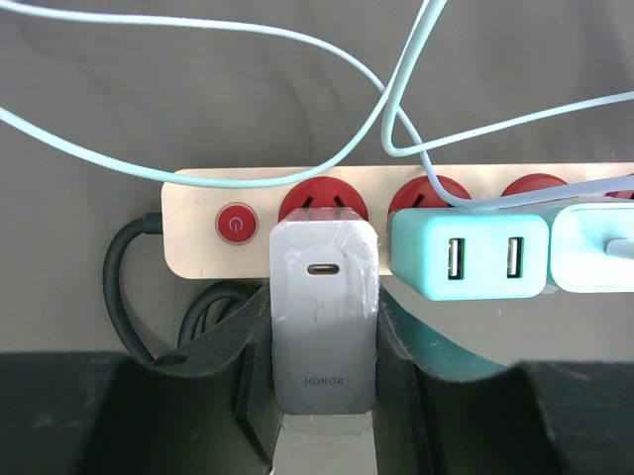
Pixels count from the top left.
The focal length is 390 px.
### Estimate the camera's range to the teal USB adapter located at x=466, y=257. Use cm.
11.3 centimetres

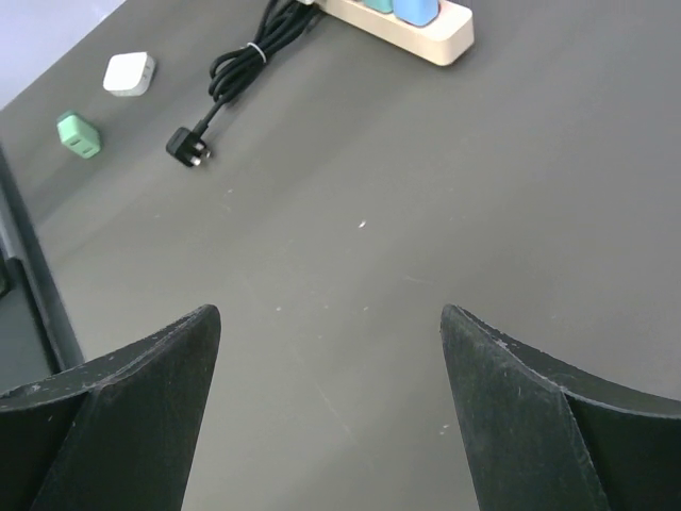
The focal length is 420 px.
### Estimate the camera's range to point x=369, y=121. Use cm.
41.9 centimetres

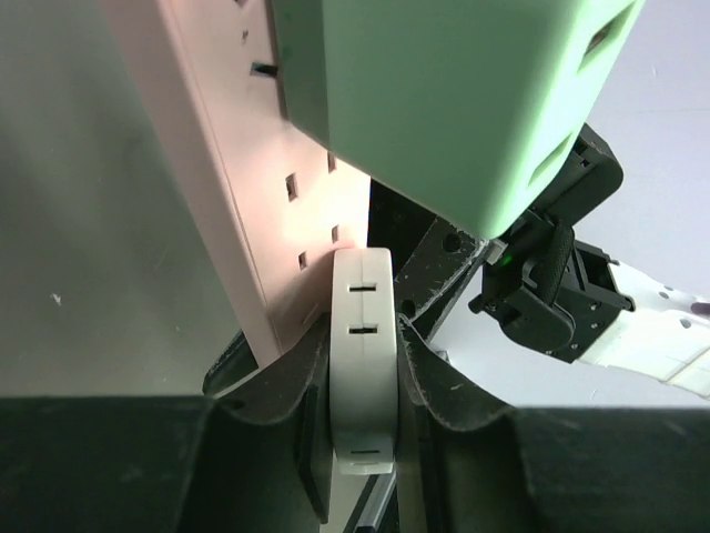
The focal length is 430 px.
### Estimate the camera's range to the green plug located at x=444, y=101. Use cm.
7.0 centimetres

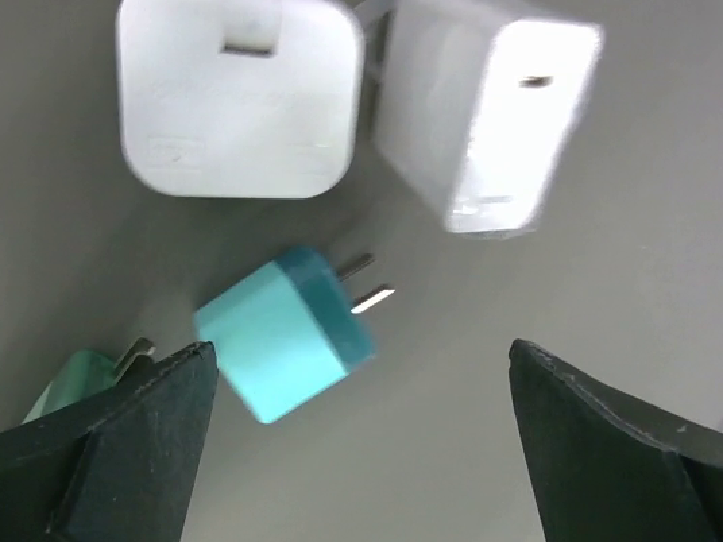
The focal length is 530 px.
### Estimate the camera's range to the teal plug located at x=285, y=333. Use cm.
16.1 centimetres

